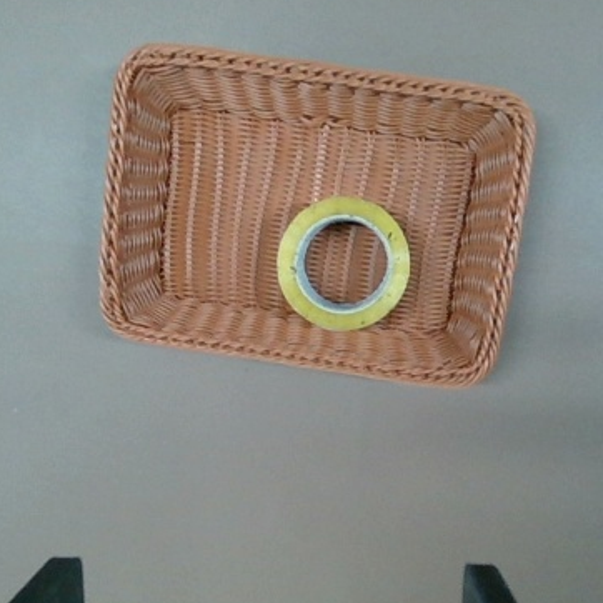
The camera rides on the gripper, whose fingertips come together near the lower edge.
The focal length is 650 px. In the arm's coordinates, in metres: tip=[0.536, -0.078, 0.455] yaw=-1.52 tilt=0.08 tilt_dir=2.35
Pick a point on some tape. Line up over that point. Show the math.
Tape: pixel (345, 320)
Spot straight below the gripper: (331, 361)
Error right in the picture ≈ 0.013 m
Error up in the picture ≈ 0.033 m
Picture right, in the arm's axes = (cos(yaw), sin(yaw)) = (cos(-1.52), sin(-1.52)) = (0.051, -0.999)
Picture up, in the arm's axes = (-sin(yaw), cos(yaw)) = (0.999, 0.051)
Move = error right · picture right + error up · picture up = 0.013 · (0.051, -0.999) + 0.033 · (0.999, 0.051) = (0.034, -0.011) m
Target = tip + move = (0.536, -0.078) + (0.034, -0.011) = (0.570, -0.089) m
Distance to move = √(0.034² + (-0.011)²) = 0.036 m
Lined up already (within 0.02 m)? 0.036 ≥ 0.02, so no
